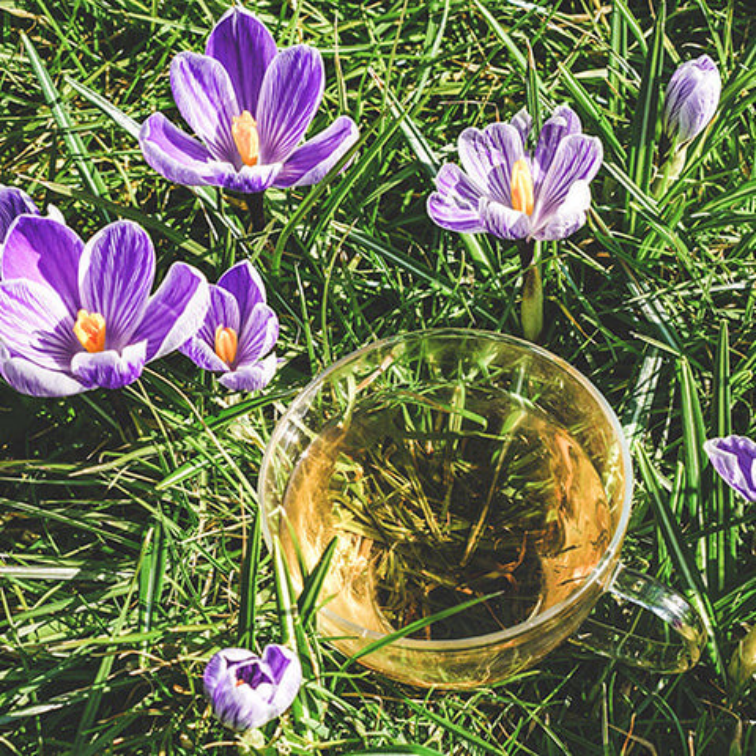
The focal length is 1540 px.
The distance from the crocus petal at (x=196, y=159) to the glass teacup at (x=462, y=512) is 119 mm.
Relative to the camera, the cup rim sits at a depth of 343 mm.
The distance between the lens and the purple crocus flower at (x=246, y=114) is 410 mm.
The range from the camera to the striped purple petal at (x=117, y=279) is 396 mm.
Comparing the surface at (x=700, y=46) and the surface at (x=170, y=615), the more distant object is the surface at (x=700, y=46).
